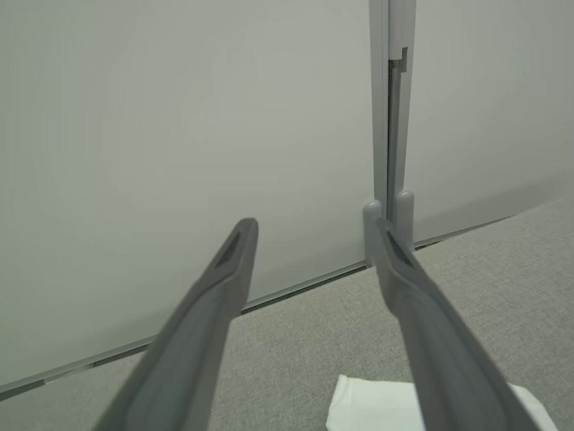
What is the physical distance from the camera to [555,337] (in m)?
0.193

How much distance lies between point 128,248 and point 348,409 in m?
0.434

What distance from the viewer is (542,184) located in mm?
590

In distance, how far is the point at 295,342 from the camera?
0.832 feet

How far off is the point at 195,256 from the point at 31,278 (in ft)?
0.836

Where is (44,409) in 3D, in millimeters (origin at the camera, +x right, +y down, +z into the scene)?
(-209, 167, 266)

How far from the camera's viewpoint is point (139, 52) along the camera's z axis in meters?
0.346

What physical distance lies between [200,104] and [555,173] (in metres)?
0.745

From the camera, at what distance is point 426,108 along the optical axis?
447 mm

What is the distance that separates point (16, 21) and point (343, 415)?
0.481 m

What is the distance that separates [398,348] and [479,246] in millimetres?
150

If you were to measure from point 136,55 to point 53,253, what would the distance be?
13.22 inches

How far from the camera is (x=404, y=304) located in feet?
0.245

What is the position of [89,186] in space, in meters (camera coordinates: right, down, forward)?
(-0.273, -0.041, 0.431)

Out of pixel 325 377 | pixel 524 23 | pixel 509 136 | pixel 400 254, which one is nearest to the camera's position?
pixel 400 254

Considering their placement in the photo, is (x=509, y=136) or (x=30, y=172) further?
(x=509, y=136)

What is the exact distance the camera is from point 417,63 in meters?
0.404

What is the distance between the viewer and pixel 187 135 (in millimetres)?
411

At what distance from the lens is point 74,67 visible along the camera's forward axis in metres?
0.346

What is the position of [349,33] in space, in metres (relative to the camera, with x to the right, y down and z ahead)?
(0.081, -0.239, 0.366)

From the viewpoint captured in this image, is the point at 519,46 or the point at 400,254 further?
the point at 519,46

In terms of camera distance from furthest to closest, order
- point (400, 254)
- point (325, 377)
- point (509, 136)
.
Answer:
1. point (509, 136)
2. point (325, 377)
3. point (400, 254)

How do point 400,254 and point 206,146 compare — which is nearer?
point 400,254
